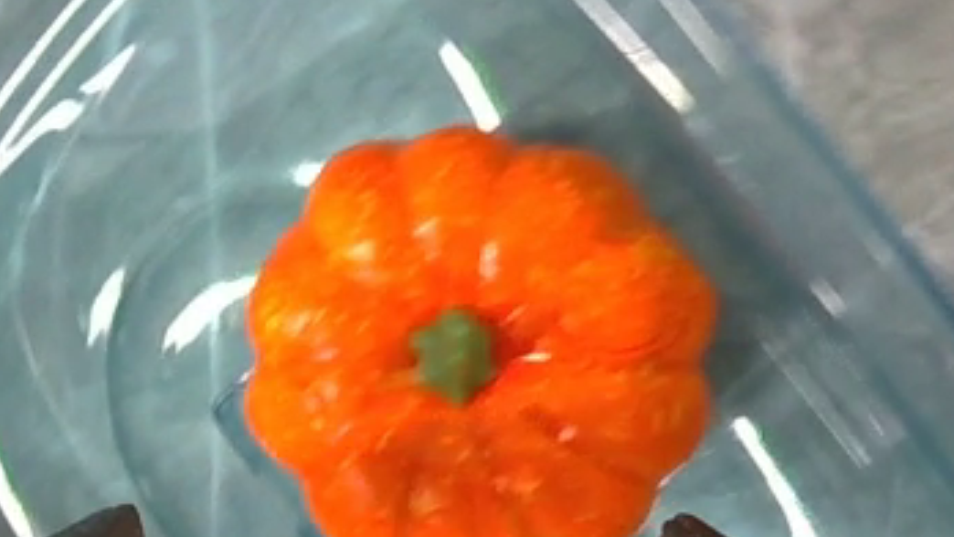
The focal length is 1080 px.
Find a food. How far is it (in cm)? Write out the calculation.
Pixel: (483, 330)
Opposite edges: (252, 338), (703, 376)
Apparent size = sqrt((703 - 252)**2 + (376 - 338)**2) = 453 px
True size ~ 7.4 cm
Distance from the camera = focal length * true size / apparent size = 1080 * 7.4 / 453 = 17.6 cm
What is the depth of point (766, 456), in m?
0.21
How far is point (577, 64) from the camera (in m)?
0.21
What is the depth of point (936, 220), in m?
0.19
